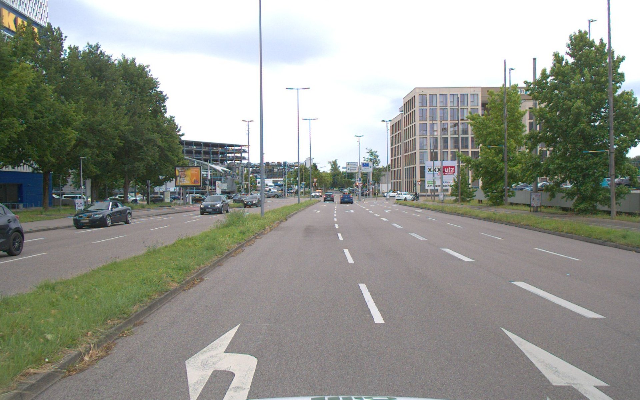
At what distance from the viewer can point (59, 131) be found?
47.4 metres

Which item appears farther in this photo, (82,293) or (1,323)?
(82,293)

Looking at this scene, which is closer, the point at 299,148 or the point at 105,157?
the point at 105,157

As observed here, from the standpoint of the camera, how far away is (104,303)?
5.90 metres

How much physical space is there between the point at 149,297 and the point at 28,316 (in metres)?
1.81

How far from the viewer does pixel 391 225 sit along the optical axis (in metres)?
25.5

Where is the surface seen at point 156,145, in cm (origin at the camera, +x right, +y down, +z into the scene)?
(-2122, -609, 6762)

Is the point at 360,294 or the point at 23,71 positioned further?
the point at 23,71

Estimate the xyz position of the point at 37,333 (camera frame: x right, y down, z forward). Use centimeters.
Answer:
(-258, 117, 483)

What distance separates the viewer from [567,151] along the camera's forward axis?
3278 cm

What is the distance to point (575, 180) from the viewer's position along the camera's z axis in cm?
3228

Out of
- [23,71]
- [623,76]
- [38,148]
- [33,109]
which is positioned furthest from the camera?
[38,148]

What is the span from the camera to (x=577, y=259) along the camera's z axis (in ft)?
42.9

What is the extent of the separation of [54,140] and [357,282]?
39.0 metres

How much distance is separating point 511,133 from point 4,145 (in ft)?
131

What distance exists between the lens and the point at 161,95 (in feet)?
252

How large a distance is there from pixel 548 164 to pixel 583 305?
26.4 m

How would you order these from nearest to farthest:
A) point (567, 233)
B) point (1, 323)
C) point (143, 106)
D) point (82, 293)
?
point (1, 323) → point (82, 293) → point (567, 233) → point (143, 106)

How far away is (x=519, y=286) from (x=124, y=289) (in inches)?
246

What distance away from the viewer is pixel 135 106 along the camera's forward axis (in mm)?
64450

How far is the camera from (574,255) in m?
13.9

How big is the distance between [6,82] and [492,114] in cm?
4021

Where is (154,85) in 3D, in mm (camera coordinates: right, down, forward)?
(-23834, -14805, 75092)
